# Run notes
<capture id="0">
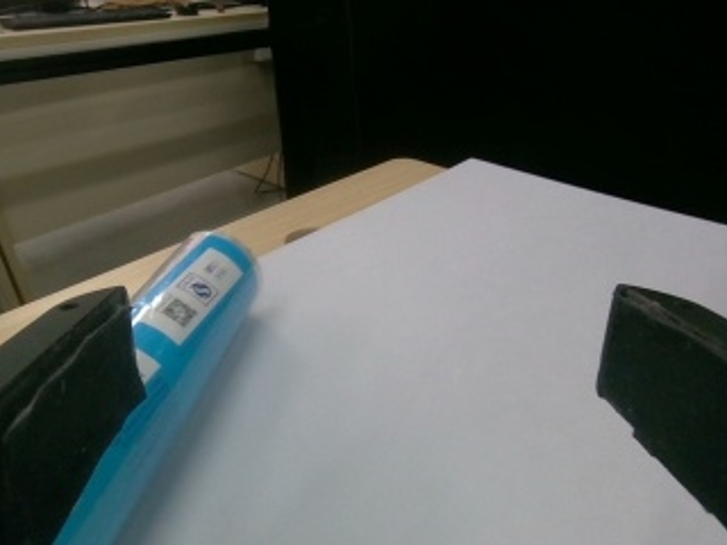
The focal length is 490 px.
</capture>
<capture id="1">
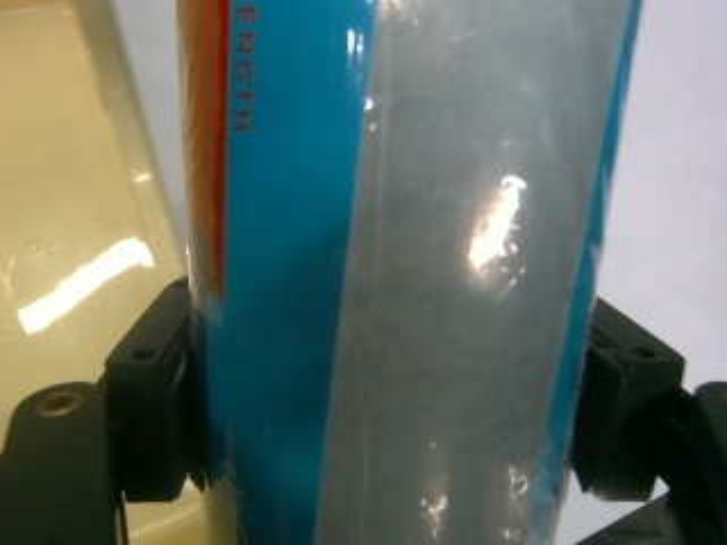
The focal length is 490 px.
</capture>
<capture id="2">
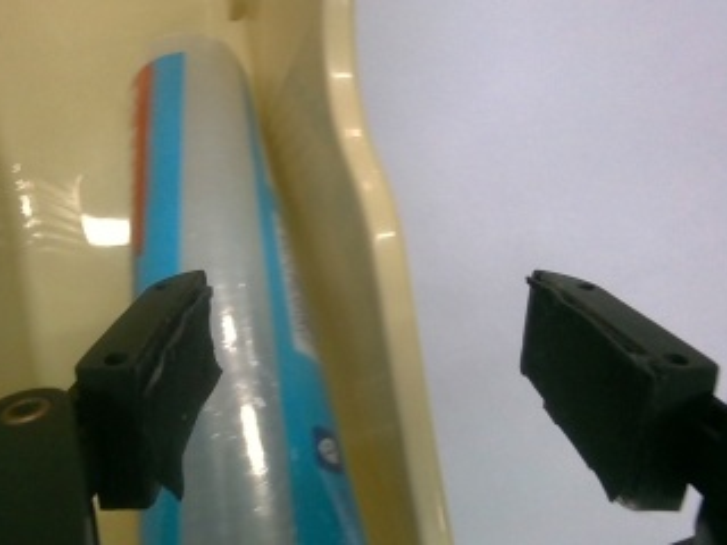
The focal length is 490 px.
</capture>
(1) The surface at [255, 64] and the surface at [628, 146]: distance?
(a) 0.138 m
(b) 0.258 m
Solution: b
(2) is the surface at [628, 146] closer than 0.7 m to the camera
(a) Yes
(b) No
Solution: a
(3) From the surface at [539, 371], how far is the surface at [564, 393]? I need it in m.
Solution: 0.008 m
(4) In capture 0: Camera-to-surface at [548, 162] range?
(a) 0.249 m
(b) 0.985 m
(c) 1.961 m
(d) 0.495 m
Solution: b
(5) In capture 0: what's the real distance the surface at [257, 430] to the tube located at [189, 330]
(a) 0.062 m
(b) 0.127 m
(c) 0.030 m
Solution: a
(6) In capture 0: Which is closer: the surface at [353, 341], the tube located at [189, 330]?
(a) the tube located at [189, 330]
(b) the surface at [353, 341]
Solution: a
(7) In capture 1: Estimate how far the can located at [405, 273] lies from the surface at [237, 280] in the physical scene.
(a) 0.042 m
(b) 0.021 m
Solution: b
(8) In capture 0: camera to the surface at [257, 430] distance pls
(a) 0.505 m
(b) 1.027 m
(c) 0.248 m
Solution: c
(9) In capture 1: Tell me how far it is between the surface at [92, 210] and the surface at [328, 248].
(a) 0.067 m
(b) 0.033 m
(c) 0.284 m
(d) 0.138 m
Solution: c
